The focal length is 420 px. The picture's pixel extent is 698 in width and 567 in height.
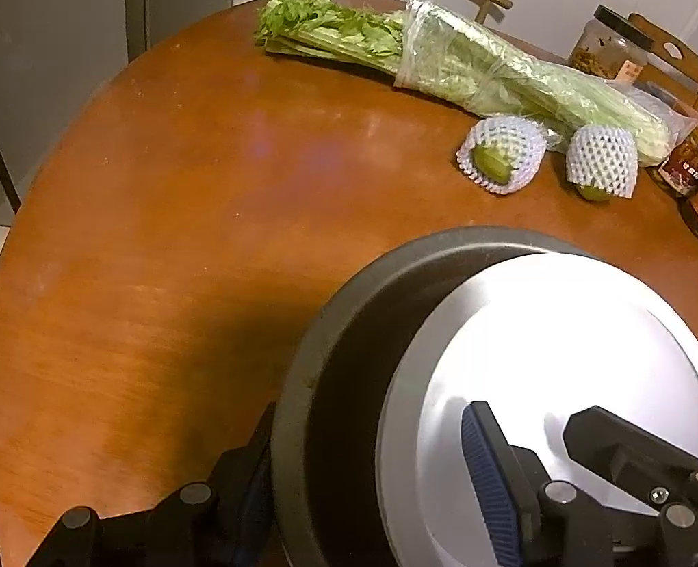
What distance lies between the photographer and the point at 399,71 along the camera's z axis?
0.32 metres

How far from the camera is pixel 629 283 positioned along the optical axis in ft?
0.34

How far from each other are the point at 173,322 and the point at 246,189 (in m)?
0.10

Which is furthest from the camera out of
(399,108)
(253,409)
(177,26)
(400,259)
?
(177,26)

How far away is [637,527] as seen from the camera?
0.06 meters

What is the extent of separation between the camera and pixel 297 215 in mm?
234

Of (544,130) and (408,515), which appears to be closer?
(408,515)

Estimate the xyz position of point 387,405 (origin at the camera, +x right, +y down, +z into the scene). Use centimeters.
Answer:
(0.8, 2.6, 8.5)

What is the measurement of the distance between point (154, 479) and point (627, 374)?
17.7 centimetres

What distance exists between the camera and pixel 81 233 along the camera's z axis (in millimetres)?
198

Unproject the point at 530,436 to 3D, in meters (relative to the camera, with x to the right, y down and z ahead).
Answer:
(0.058, 0.049, 0.121)

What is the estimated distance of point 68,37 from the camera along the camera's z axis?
55.9cm

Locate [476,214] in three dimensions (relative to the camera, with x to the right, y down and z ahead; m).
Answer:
(0.084, -0.046, 0.266)

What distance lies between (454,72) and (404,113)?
5.6 centimetres

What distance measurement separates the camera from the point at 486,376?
0.12m

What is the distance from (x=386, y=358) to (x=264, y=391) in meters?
0.08

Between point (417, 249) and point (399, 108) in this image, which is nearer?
point (417, 249)

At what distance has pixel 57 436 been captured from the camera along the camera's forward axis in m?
0.14

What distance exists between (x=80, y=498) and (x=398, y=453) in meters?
0.14

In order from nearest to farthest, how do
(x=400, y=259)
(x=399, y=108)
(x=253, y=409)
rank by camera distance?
(x=400, y=259) < (x=253, y=409) < (x=399, y=108)

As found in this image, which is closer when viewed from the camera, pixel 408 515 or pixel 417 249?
pixel 408 515

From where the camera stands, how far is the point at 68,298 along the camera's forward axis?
17.5cm

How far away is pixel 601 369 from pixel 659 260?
0.868ft
